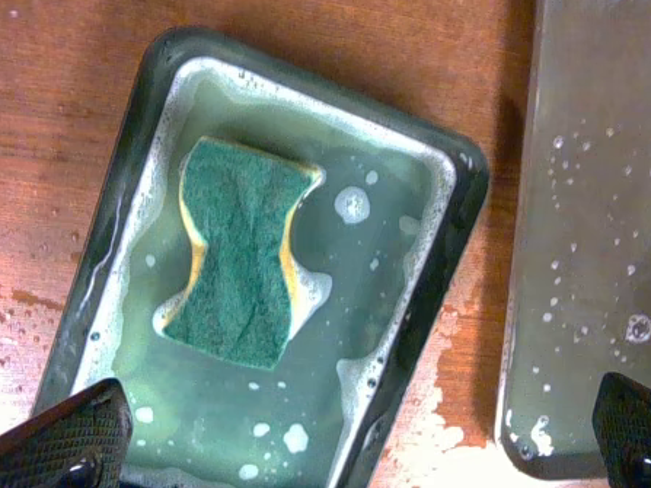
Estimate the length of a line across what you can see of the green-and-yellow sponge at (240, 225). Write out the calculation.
Real span ≈ 11.4 cm
Edge pixels: (215, 355), (255, 149)
Span in the image = sqrt((255 - 215)^2 + (355 - 149)^2) = 210 px
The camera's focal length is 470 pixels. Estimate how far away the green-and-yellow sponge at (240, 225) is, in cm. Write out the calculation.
Depth = focal length * real span / span in the image = 470 * 11.4 / 210 = 25.5 cm
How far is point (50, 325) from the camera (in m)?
0.27
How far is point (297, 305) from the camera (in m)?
0.27
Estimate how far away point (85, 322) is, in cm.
26.6
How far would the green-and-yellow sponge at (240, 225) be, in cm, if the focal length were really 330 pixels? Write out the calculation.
Depth = focal length * real span / span in the image = 330 * 11.4 / 210 = 17.9 cm
